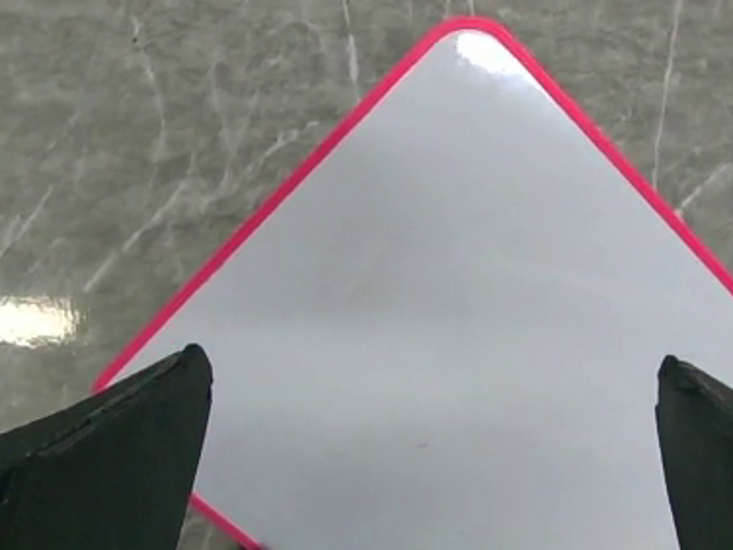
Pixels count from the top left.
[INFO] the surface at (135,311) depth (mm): 438
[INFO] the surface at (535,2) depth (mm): 562
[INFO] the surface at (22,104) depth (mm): 432
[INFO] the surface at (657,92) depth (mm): 595
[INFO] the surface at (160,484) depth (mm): 132
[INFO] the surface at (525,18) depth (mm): 557
